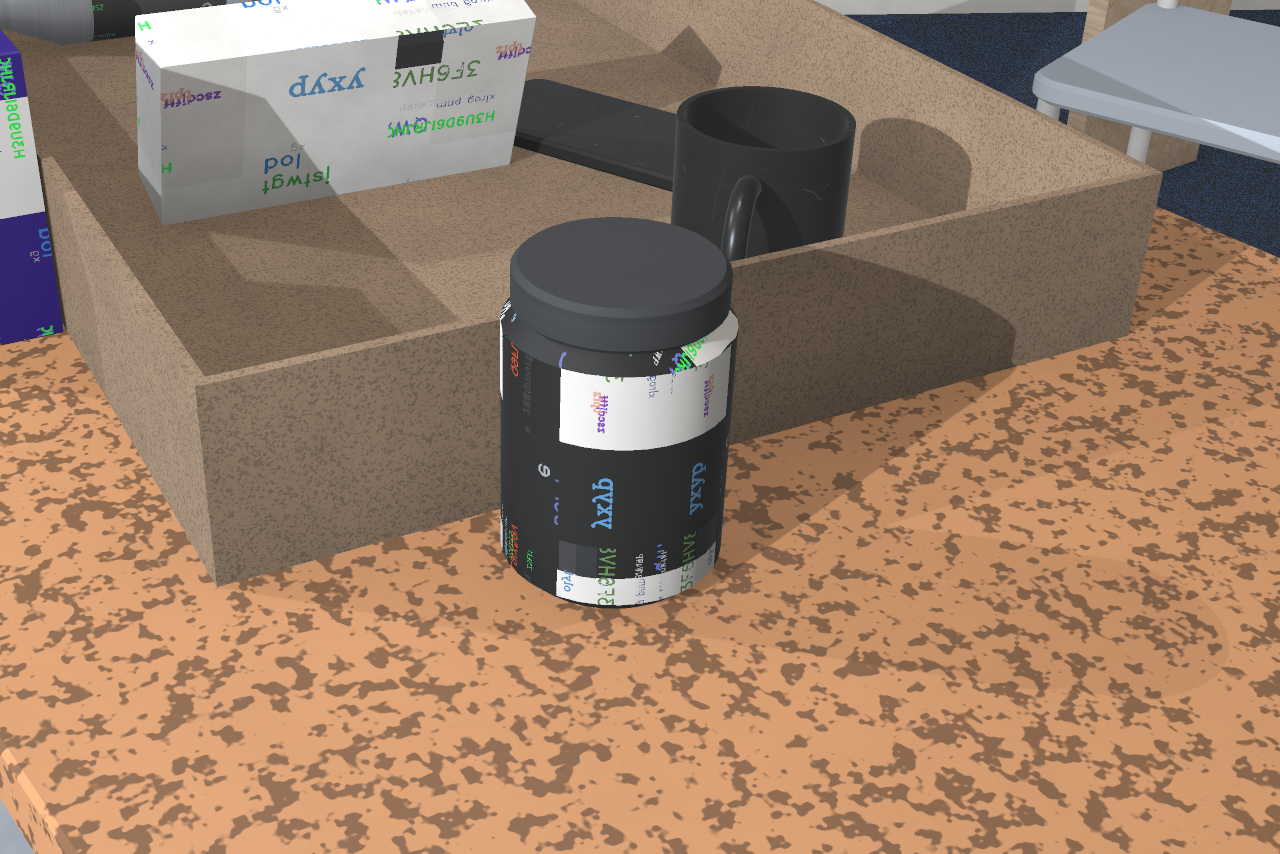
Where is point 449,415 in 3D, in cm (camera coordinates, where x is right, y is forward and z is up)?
(-6.3, 56.1, 0.4)

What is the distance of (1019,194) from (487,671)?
0.37 meters

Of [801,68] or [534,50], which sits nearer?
[801,68]

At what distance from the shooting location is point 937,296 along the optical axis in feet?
2.14

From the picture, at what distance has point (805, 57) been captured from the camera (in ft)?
2.88

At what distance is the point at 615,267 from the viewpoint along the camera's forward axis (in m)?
0.51

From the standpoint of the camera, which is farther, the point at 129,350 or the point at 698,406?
the point at 129,350

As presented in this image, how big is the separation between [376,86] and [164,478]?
0.26 metres

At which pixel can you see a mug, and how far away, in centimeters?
(762,178), 66.7 centimeters

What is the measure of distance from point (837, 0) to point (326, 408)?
3.33m

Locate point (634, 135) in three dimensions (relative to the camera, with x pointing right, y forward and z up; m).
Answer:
(-0.003, 0.868, 0.150)

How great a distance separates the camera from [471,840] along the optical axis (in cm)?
45.6

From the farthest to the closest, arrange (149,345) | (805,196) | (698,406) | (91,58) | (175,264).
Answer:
(91,58) > (175,264) > (805,196) > (149,345) > (698,406)

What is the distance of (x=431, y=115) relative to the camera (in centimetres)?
80.0

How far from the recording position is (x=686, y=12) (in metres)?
0.97

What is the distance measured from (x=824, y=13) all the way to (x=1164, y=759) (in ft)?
1.56

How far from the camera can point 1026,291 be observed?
0.68m

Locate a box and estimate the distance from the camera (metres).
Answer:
(322, 98), 0.761 metres

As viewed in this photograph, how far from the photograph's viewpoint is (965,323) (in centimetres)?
66.9
